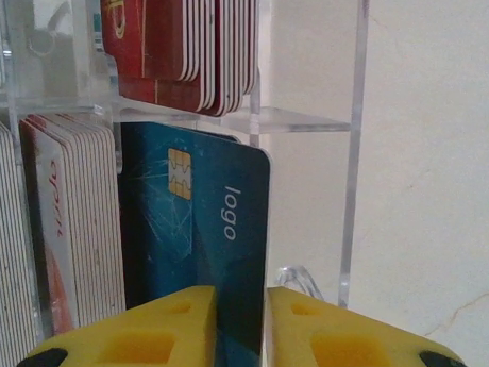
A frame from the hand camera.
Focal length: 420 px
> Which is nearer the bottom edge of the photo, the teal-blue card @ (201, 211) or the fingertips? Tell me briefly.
The fingertips are nearer the bottom of the photo than the teal-blue card @ (201, 211).
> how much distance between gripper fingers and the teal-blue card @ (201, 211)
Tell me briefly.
Looks like 2.5 cm.
